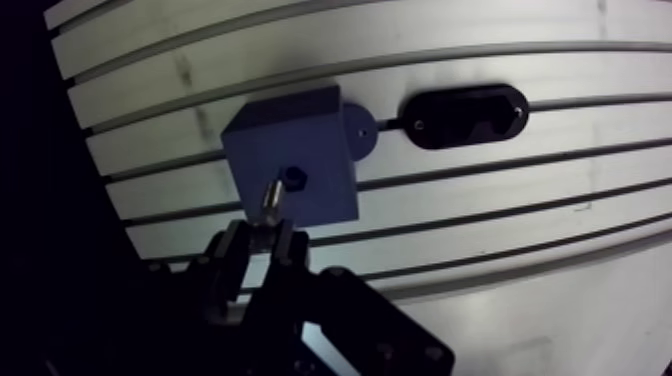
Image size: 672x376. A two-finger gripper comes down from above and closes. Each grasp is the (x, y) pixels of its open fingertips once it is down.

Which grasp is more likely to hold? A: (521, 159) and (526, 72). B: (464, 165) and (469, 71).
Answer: B

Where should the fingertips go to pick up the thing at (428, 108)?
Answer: [[459, 163], [475, 72]]

